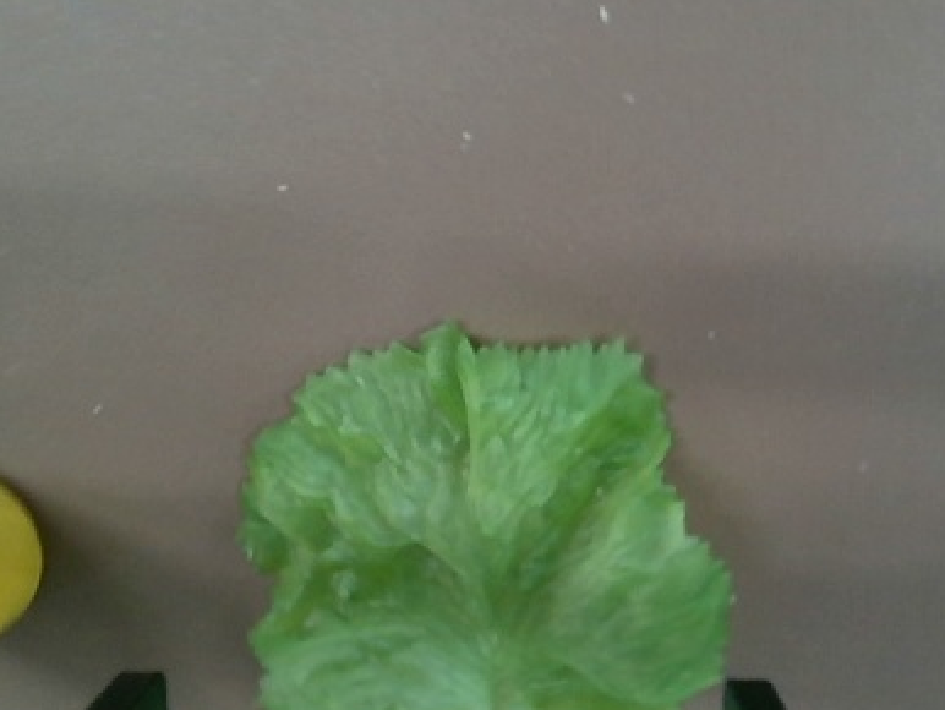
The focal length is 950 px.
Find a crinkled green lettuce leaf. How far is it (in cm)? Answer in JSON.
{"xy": [495, 618], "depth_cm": 22.7}
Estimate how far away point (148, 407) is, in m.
0.235
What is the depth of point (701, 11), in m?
0.204
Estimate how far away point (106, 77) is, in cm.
21.5
